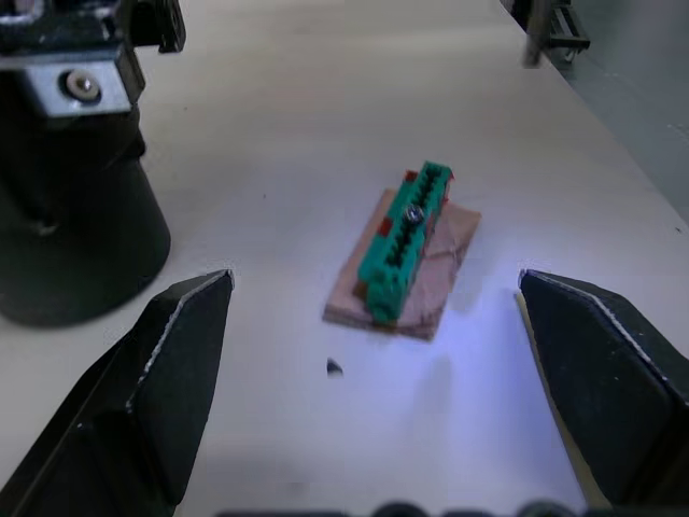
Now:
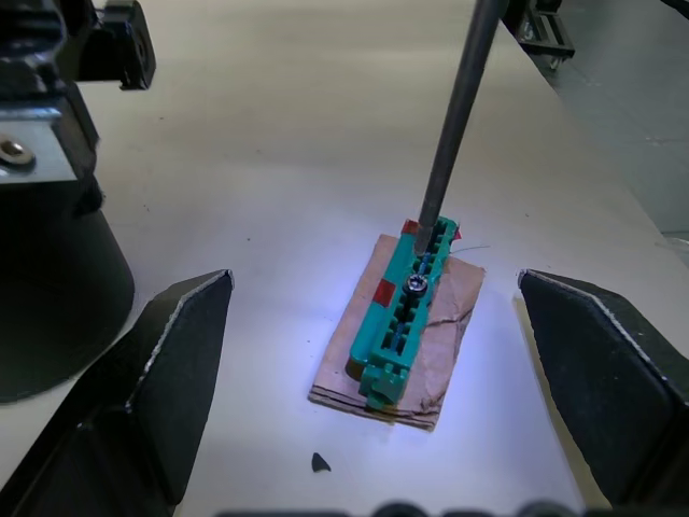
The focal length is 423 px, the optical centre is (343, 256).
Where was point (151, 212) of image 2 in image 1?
[182, 179]
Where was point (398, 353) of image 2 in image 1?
[398, 268]
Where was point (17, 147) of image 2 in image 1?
[87, 84]
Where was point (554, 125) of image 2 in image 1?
[550, 92]
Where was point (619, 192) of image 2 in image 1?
[610, 145]
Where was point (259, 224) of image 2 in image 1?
[277, 185]
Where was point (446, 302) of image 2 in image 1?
[443, 238]
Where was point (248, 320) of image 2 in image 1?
[269, 260]
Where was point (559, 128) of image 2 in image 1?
[554, 95]
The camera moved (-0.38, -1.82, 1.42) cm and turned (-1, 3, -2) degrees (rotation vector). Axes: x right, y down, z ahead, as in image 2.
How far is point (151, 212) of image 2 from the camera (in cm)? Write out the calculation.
In image 1: (182, 179)
Lens distortion: small
Without the rotation = (182, 179) rotated by (1, -3, 2) degrees = (159, 163)
Shift in y = 163 - 212 = -49 px
Pixels from centre = 163 - 256 = -93 px
Depth = (focal length × move down - pixels from centre × move ahead) / shift = (423 × (-1.82) - (-93) × 1.42) / (-49) = (-769.86 - (-132.06)) / (-49) = -637.8 / (-49) = 13.0 cm
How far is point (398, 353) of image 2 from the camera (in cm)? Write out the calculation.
In image 1: (398, 268)
Lens distortion: small
Without the rotation = (398, 268) rotated by (1, -3, 2) degrees = (375, 262)
Shift in y = 262 - 353 = -91 px
Pixels from centre = 262 - 256 = 6 px
Depth = (focal length × move down - pixels from centre × move ahead) / shift = (423 × (-1.82) - 6 × 1.42) / (-91) = (-769.86 - 8.52) / (-91) = -778.38 / (-91) = 8.6 cm
